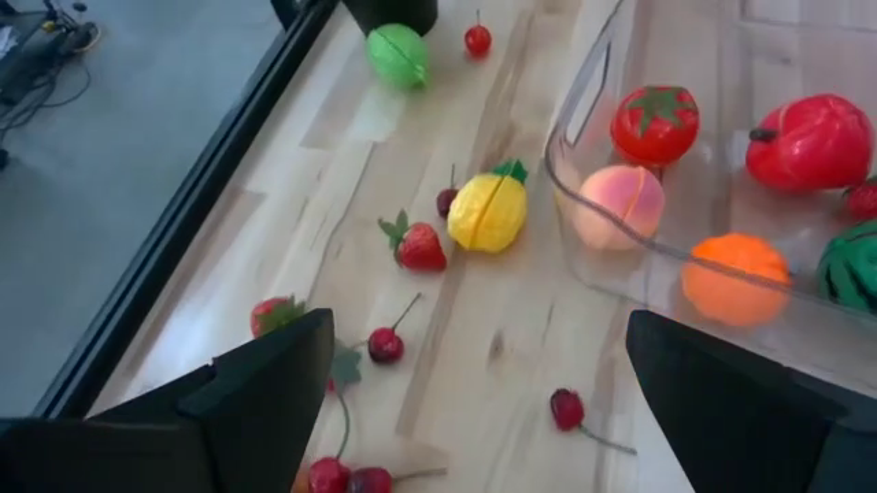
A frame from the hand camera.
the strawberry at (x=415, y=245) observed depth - 299 mm
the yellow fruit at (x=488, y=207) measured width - 48 mm
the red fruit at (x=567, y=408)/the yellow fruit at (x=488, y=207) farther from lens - The yellow fruit
